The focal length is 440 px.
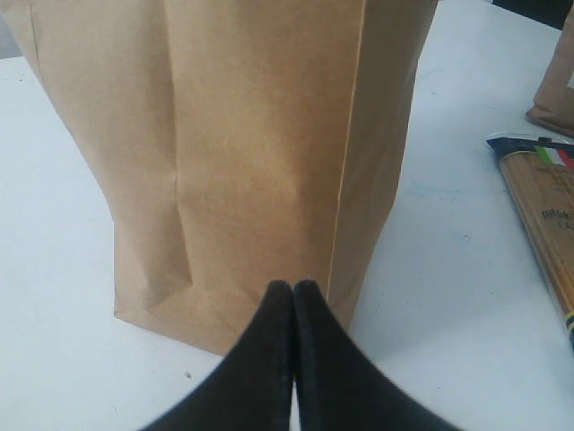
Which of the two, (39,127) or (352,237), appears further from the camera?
(39,127)

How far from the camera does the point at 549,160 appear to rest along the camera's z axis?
449mm

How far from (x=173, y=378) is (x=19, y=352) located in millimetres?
99

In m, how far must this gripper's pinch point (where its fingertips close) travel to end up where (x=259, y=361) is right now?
0.042

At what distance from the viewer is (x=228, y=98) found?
0.604 ft

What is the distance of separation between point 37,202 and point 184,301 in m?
0.212

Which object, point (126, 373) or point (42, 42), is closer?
point (42, 42)

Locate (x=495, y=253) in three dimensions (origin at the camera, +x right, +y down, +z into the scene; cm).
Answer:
(17.3, 4.8, 36.6)

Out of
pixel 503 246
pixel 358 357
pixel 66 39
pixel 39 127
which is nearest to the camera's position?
pixel 358 357

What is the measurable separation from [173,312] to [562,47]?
0.531 m

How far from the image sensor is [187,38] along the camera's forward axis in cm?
18.1

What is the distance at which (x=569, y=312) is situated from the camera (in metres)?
0.305

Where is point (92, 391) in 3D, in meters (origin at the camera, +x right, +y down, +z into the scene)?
(-0.111, 0.113, 0.258)

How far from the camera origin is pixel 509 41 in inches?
30.58

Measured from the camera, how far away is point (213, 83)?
18.5 centimetres

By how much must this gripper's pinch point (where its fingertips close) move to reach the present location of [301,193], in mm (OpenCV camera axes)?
(5, -33, 65)

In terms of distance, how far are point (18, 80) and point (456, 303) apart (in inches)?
22.15

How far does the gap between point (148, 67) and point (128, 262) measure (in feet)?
0.403

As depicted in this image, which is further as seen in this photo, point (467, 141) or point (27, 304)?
point (467, 141)

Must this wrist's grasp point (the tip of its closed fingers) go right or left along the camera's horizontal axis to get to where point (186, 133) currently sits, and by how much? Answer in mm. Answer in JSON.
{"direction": "left", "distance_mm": 47}

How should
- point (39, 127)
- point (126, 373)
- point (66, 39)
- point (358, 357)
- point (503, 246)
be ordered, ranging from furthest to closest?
1. point (39, 127)
2. point (503, 246)
3. point (126, 373)
4. point (66, 39)
5. point (358, 357)

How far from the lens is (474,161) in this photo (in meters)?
0.474

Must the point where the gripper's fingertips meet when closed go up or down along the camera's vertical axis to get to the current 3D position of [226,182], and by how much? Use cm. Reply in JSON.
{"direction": "up", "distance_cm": 3.8}

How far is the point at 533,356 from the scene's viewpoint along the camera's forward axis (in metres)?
0.288

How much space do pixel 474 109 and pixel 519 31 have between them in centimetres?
37.2

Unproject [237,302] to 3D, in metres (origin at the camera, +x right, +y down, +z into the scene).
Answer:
(-0.026, 0.057, 0.237)

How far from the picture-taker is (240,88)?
0.587 feet
